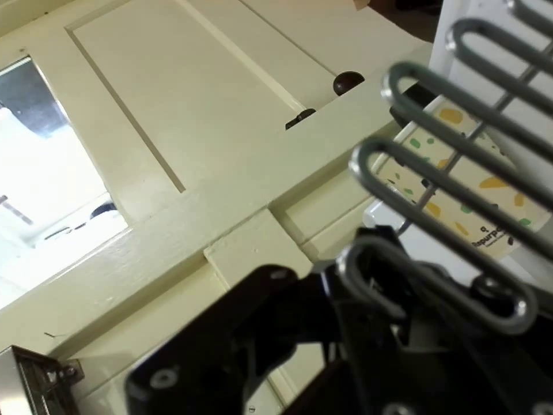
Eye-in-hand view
Roughly how far is the spot at 216,187 from the spot at 170,115 in the actual scene? Give it in centimeters.
around 34.7 cm
The spot at 170,115: less than 200 cm from camera? Answer yes or no.
yes
depth from camera for the spot at 221,211
Give it in centimeters.
around 55.3 cm
How far does the camera sit from the spot at 93,67? Give it in centimeters.
around 99.0 cm
From where this photo was taken, how far away is the spot at 444,26? Give it in centimeters.
around 29.3 cm
